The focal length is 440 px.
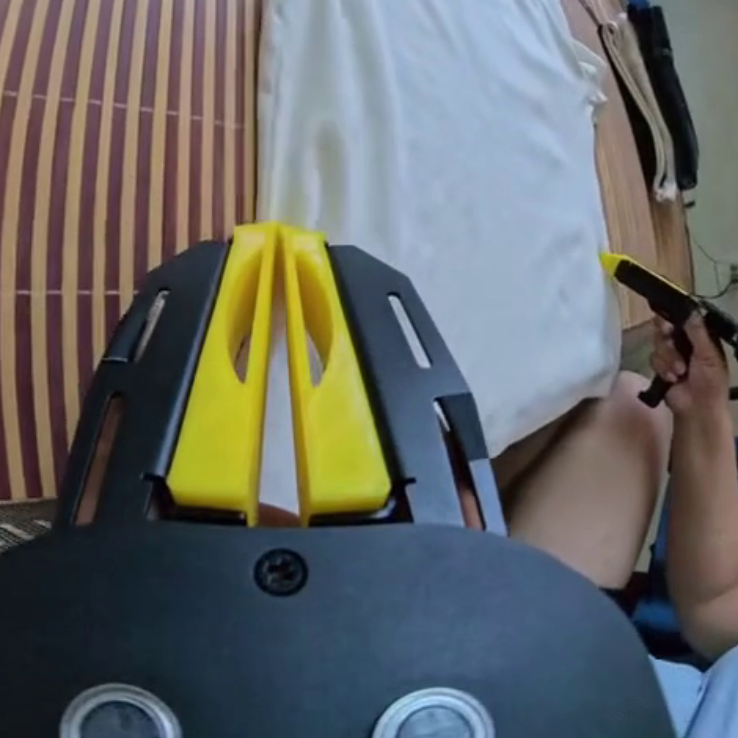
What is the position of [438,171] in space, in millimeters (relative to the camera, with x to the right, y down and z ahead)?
(59, -148, 320)

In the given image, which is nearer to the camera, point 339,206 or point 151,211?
point 151,211

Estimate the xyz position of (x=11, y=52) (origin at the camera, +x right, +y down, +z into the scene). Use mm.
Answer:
(-156, -132, 115)

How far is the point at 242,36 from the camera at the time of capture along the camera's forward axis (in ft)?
0.636

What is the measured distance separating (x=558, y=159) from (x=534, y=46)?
0.166 metres

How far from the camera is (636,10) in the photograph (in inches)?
30.23

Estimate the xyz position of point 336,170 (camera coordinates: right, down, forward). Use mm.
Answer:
(-16, -113, 237)

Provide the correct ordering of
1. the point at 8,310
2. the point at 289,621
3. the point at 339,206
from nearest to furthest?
the point at 289,621
the point at 8,310
the point at 339,206

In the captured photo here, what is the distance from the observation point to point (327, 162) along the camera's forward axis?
23.0 cm

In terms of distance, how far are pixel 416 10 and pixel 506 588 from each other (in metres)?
0.407

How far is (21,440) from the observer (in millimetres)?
151

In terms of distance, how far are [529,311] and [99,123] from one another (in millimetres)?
417

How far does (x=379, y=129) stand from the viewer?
264 mm

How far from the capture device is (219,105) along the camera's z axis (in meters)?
0.191

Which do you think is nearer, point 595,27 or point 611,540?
point 611,540

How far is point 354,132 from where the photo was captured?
0.243 metres

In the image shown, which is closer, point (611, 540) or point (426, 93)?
point (426, 93)

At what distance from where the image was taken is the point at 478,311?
37.4 cm

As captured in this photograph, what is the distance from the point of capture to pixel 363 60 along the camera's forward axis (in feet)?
0.805

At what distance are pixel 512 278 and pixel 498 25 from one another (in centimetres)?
30.7

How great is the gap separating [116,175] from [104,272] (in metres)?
0.046

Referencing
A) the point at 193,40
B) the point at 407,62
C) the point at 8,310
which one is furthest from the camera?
the point at 407,62

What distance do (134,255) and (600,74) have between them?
0.801 metres
